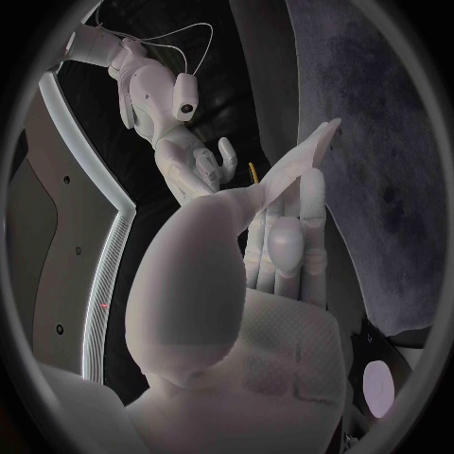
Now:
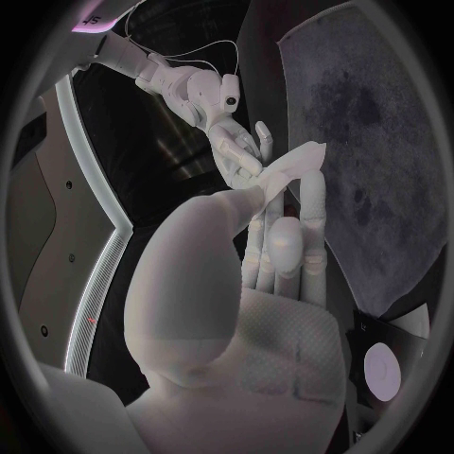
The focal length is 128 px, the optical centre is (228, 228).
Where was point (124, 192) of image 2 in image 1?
[123, 173]
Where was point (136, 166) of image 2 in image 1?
[133, 145]
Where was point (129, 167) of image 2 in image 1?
[125, 148]
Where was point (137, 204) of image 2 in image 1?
[138, 183]
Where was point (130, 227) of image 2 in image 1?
[133, 207]
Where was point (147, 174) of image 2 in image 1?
[144, 151]
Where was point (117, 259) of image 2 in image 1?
[123, 241]
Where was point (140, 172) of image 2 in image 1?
[137, 150]
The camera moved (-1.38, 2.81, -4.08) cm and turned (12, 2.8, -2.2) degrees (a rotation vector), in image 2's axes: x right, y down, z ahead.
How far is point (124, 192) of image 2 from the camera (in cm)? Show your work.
Match in image 1: (123, 173)
Lens distortion: too large to triangulate
Depth by eye: about 115.8 cm
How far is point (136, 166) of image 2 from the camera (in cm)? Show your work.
Match in image 1: (133, 145)
Lens distortion: too large to triangulate
Depth by eye: about 100.8 cm
